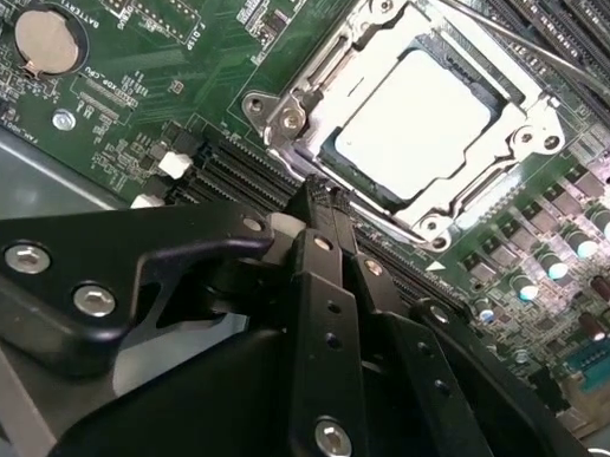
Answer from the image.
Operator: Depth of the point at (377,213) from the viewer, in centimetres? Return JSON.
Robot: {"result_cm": 18.7}
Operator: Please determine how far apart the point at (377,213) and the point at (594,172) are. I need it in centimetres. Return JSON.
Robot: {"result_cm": 8.3}
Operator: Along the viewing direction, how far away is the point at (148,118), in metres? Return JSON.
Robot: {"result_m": 0.167}
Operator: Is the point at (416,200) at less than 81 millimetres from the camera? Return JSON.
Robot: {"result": false}
